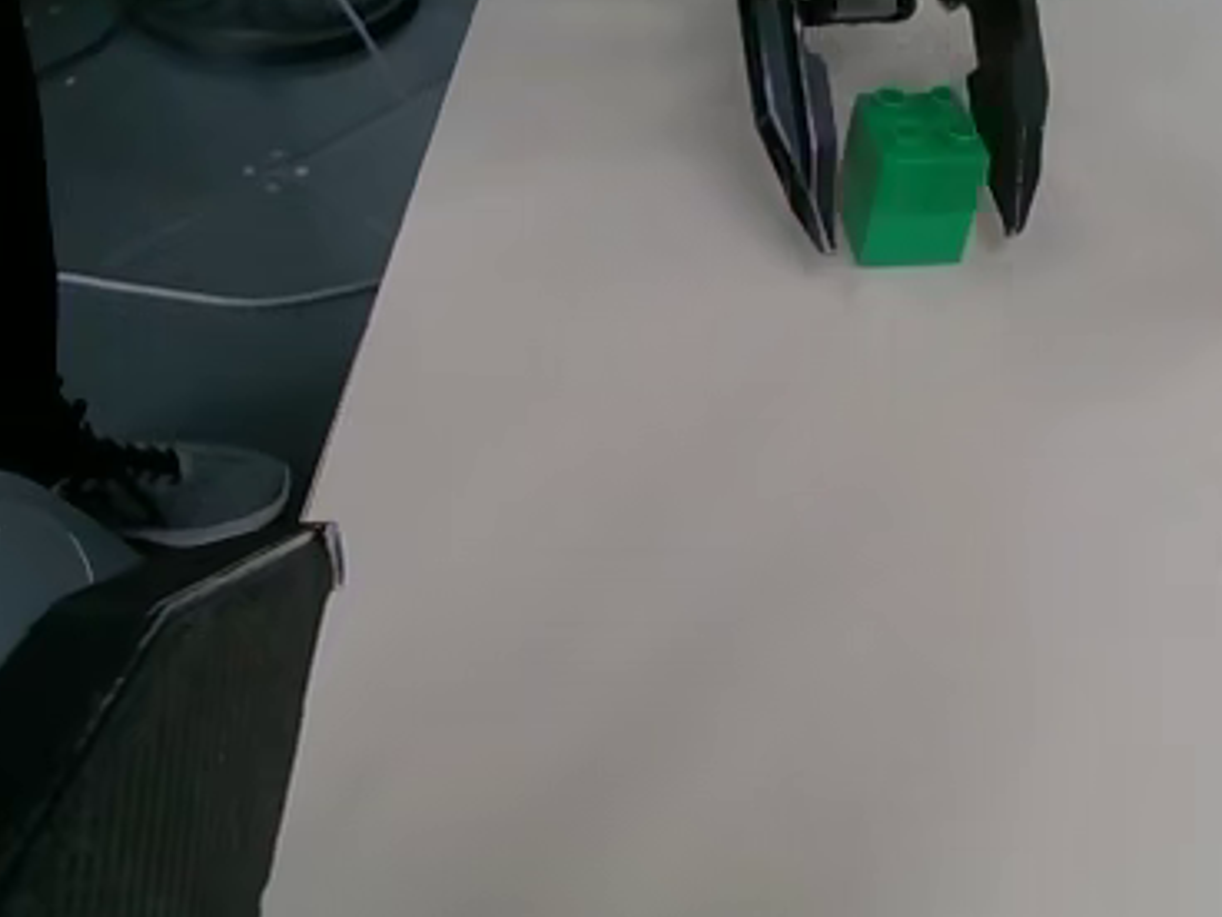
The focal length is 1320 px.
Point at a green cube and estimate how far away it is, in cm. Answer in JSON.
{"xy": [918, 161], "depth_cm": 33.8}
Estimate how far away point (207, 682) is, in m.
0.076
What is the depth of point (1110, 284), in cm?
36.2
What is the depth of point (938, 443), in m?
0.322
